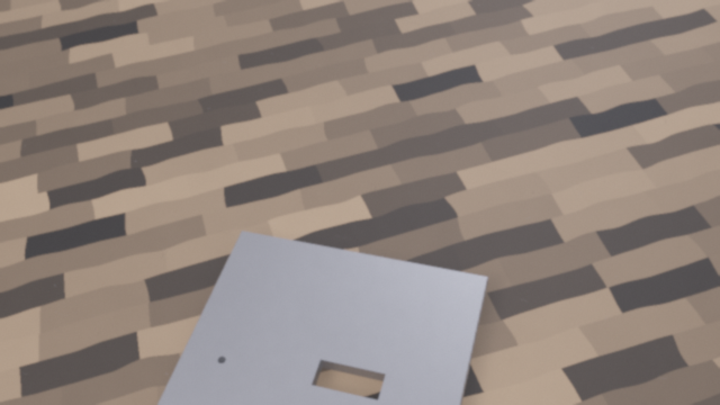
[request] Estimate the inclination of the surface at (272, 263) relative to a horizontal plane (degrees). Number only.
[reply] 0
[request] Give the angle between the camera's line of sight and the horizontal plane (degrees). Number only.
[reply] 49
